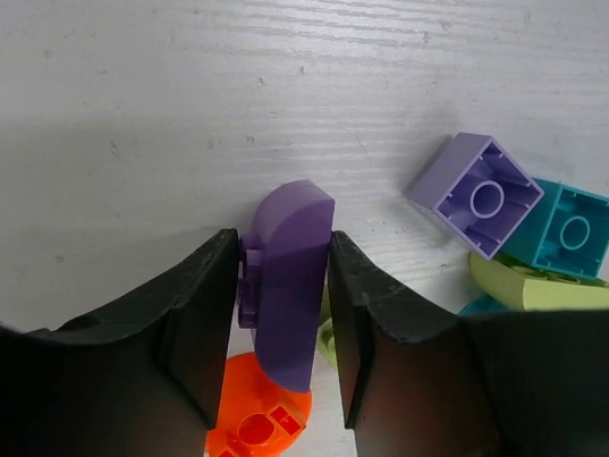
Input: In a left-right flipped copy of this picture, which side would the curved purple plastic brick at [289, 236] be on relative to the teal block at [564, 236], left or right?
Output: right
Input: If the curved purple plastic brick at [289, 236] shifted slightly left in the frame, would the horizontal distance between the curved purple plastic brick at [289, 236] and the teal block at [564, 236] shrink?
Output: no
